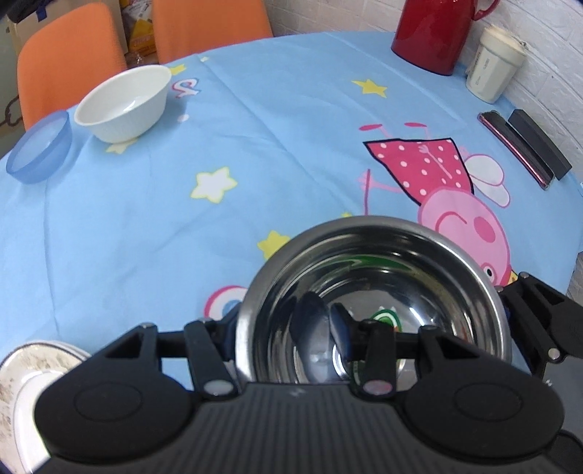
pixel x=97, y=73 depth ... 0.473 metres
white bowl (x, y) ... x=123, y=106
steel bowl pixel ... x=418, y=291
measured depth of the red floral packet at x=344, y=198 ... red floral packet not visible
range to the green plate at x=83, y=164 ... green plate not found
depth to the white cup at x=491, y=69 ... 0.313 metres
